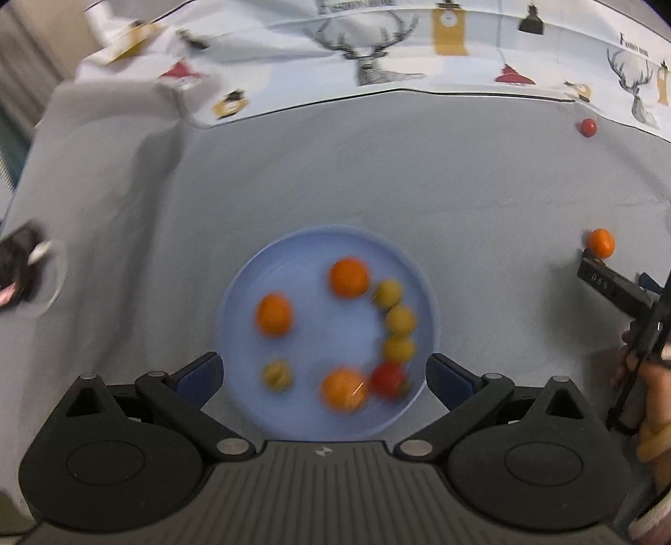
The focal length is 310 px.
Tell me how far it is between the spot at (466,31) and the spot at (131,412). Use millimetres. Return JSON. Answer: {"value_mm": 624}
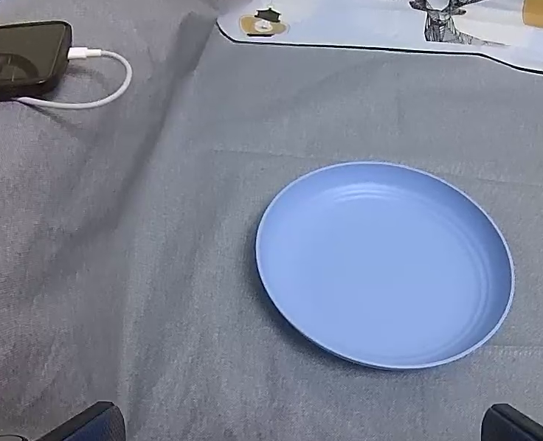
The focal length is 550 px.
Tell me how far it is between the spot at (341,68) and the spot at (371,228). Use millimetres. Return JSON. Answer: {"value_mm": 246}
